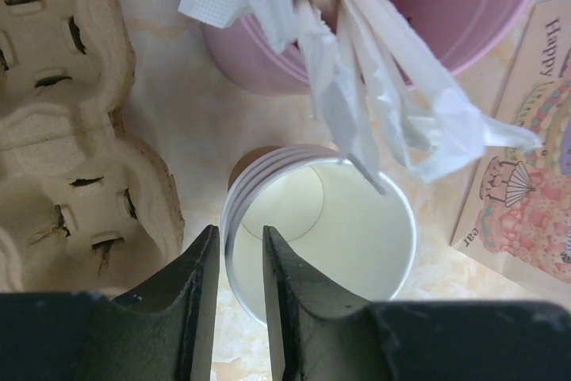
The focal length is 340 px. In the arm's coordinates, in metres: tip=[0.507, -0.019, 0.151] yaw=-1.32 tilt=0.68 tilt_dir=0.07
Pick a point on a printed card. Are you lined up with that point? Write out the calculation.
Printed card: pixel (525, 175)
Where the gripper would land if it went straight down: (217, 183)
Error right in the image ~ 0.222 m
Error up in the image ~ 0.010 m
Image right, in the arm's axes = (cos(yaw), sin(yaw)) = (cos(-1.32), sin(-1.32)) = (0.248, -0.969)
Image up, in the arm's axes = (-sin(yaw), cos(yaw)) = (0.969, 0.248)
Move = error right * image right + error up * image up = 0.222 * (0.248, -0.969) + 0.010 * (0.969, 0.248) = (0.065, -0.213) m
Target = tip + move = (0.507, -0.019) + (0.065, -0.213) = (0.572, -0.232) m
Length of the move = sqrt(0.065**2 + (-0.213)**2) = 0.223 m
Lined up (within 0.02 m)? 0.223 >= 0.02, so no
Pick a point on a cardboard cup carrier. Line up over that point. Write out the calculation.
Cardboard cup carrier: pixel (49, 135)
Where the gripper would land if it went straight down: (217, 183)
Error right in the image ~ -0.093 m
Error up in the image ~ 0.041 m
Image right, in the arm's axes = (cos(yaw), sin(yaw)) = (cos(-1.32), sin(-1.32)) = (0.248, -0.969)
Image up, in the arm's axes = (-sin(yaw), cos(yaw)) = (0.969, 0.248)
Move = error right * image right + error up * image up = -0.093 * (0.248, -0.969) + 0.041 * (0.969, 0.248) = (0.017, 0.100) m
Target = tip + move = (0.507, -0.019) + (0.017, 0.100) = (0.524, 0.081) m
Length of the move = sqrt(0.017**2 + 0.100**2) = 0.101 m
Lined up to begin with (within 0.02 m)? 0.101 >= 0.02, so no
